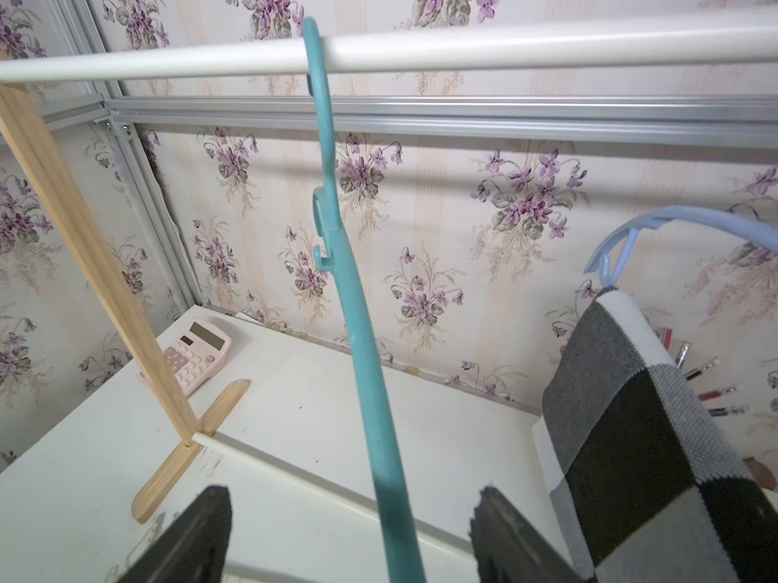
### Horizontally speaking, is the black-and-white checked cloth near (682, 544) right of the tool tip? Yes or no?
yes

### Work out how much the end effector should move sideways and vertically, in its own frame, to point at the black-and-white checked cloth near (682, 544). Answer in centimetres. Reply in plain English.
The in-plane displacement from the gripper axis to the black-and-white checked cloth near (682, 544) amounts to 18.5 centimetres to the right and 10.6 centimetres down.

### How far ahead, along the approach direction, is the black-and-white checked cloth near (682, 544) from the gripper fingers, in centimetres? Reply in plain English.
The forward offset of the black-and-white checked cloth near (682, 544) from the gripper's fingertips along the tool axis is 5.5 centimetres.

